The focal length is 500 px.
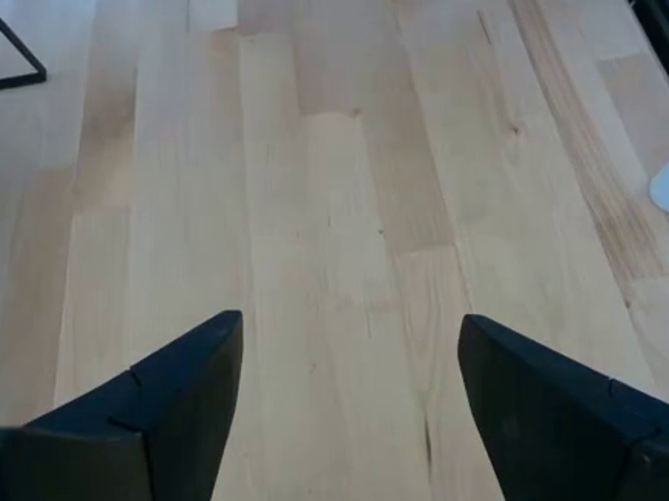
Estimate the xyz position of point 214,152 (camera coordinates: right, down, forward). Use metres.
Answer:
(-0.096, -0.078, 0.392)

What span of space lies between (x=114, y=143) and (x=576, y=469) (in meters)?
0.416

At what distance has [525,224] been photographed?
0.349 metres

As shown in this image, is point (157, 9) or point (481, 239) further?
point (157, 9)

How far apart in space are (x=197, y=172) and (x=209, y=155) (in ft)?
0.058

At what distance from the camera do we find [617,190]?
1.163ft

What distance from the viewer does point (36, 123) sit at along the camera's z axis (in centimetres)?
41.9

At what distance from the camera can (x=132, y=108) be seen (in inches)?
16.42

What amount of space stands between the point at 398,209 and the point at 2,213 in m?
0.314

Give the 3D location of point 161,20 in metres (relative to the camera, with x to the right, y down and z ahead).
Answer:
(-0.163, -0.216, 0.457)

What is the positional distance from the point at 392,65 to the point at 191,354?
1.253 ft

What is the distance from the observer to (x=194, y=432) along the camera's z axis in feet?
0.239

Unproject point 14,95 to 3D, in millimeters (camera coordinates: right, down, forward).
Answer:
(-292, -141, 434)

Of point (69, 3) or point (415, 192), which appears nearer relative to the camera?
point (415, 192)

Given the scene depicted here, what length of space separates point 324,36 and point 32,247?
29.7 centimetres

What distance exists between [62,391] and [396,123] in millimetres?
310

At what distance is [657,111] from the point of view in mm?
378

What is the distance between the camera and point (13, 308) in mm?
350

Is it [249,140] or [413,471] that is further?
[249,140]

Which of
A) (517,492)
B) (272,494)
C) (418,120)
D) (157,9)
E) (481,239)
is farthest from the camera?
(157,9)

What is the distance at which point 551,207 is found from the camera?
13.86 inches

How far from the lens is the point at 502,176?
36.5cm

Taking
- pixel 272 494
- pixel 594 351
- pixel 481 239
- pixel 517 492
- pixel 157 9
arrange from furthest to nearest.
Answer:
1. pixel 157 9
2. pixel 481 239
3. pixel 594 351
4. pixel 272 494
5. pixel 517 492
